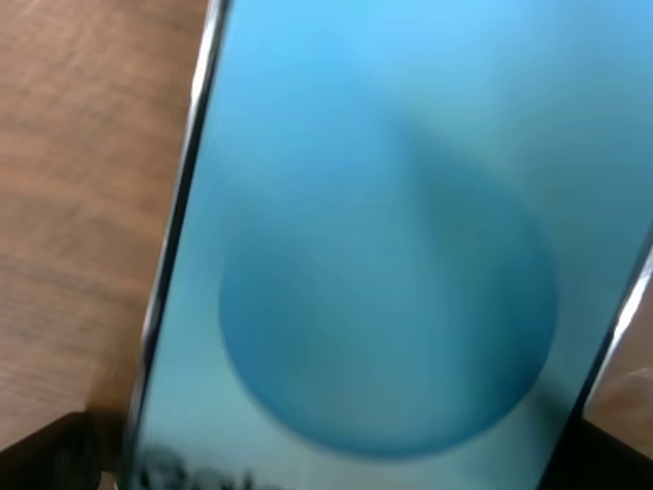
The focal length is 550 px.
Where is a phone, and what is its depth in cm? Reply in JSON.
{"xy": [434, 232], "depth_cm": 7.9}
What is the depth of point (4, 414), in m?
0.10
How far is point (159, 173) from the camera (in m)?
0.09
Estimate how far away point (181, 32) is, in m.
0.08
